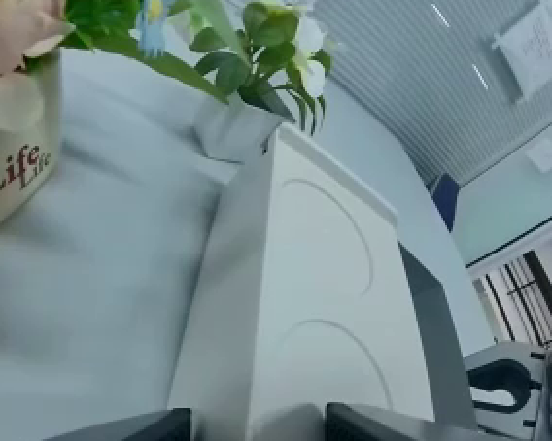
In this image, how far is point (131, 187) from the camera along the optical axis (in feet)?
0.617

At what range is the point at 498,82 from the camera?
93.8cm

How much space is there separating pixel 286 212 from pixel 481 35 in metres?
1.135

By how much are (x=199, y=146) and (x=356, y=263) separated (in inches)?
6.96

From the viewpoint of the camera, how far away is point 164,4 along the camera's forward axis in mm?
96

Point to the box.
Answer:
(300, 300)

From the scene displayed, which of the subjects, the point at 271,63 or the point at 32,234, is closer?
the point at 32,234

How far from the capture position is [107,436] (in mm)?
53

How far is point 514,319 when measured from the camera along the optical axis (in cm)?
223.9

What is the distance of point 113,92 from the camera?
0.776ft

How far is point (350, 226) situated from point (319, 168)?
0.050 m

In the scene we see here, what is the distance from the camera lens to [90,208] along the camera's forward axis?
158 millimetres

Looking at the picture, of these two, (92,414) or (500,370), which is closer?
(92,414)

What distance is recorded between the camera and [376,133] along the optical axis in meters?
0.862

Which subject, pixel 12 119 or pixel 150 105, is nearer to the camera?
pixel 12 119

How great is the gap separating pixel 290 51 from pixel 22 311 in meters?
0.220

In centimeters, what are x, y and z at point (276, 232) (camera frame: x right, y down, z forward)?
(0.0, 0.5, 13.9)

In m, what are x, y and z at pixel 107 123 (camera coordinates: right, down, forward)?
(-0.130, -0.080, 0.210)
